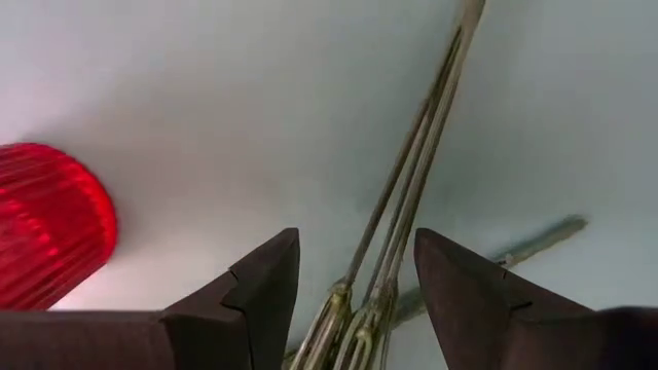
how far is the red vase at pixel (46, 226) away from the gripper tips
4.2 in

